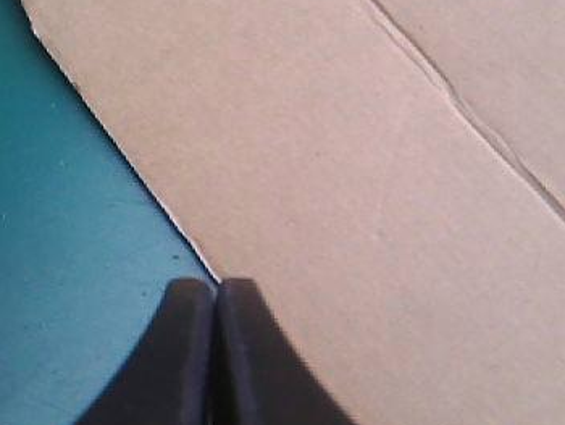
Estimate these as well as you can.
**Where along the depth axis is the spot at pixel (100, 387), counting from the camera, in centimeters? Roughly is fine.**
24 cm

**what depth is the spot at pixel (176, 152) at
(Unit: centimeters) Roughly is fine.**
26 cm

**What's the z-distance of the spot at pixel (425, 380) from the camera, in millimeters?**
250 mm

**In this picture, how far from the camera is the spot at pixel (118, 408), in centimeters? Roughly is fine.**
8 cm

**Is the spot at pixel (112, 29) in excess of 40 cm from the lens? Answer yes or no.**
no

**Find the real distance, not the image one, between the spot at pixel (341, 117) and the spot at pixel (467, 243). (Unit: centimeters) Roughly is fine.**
5 cm

